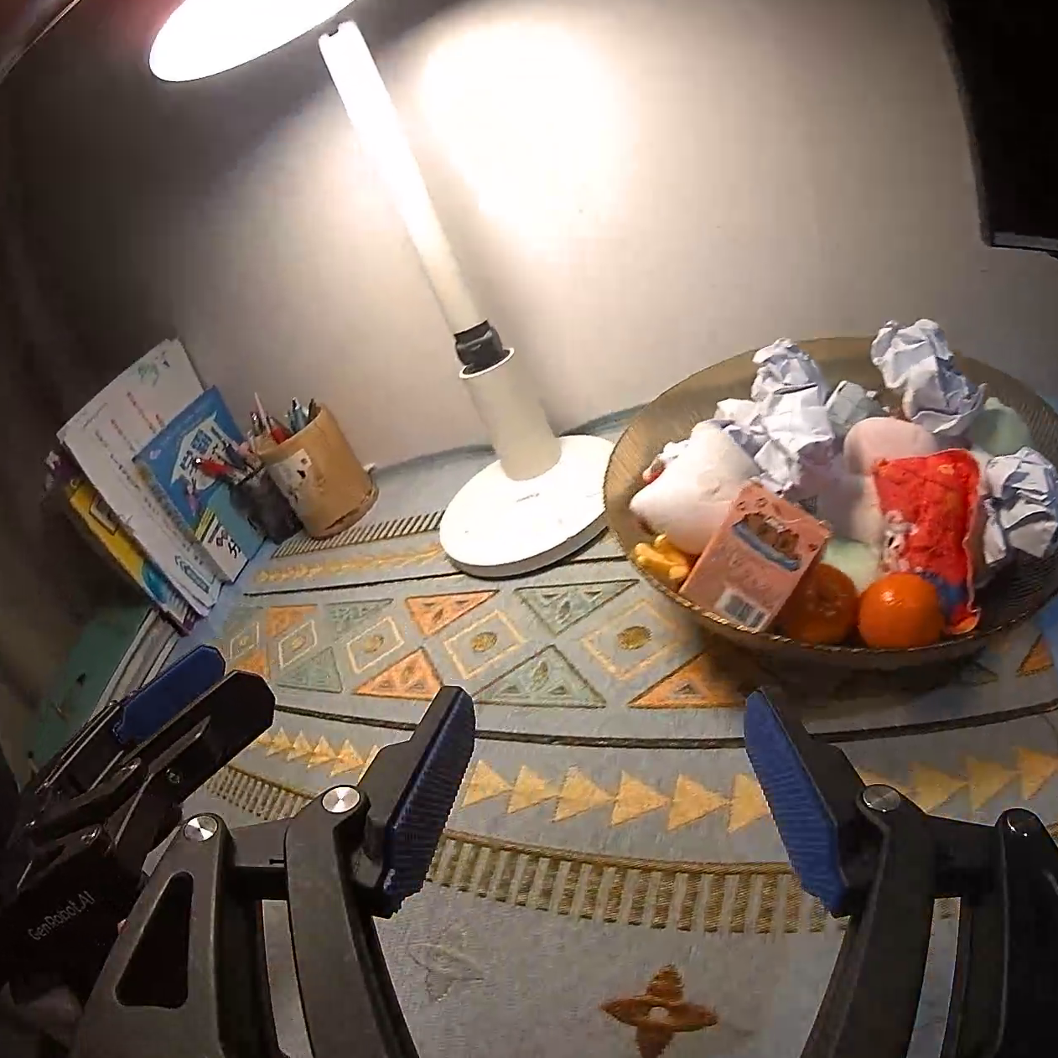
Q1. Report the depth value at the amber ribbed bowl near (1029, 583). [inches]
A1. 6.8 inches

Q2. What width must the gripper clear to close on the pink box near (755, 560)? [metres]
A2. 0.039 metres

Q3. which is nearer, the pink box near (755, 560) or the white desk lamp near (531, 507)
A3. The pink box

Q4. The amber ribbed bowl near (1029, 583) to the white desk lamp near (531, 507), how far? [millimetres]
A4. 329 millimetres

